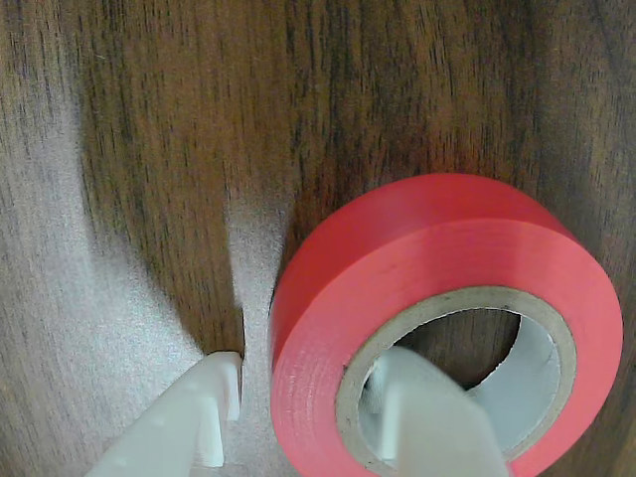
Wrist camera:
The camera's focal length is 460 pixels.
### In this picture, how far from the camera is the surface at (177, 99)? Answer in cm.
~10.4 centimeters

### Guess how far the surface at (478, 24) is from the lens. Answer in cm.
~10.1 centimeters

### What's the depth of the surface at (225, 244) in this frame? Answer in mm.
~116 millimeters

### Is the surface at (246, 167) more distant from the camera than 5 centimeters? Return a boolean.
True

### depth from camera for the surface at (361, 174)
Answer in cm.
~11.2 centimeters

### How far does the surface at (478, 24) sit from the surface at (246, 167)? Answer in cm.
~7.0 centimeters

